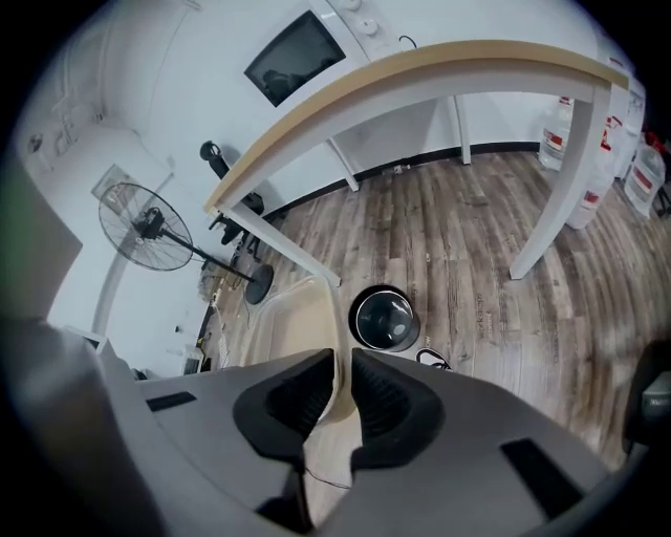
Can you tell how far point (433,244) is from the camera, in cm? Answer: Roughly 54.4 centimeters
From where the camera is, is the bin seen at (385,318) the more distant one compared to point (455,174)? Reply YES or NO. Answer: NO
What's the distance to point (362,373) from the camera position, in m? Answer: Roughly 0.090 meters
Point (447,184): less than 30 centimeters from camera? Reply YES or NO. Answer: NO
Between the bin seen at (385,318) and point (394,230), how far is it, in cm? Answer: Roughly 39.3 centimeters
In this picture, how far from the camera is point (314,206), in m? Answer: Roughly 1.149 meters
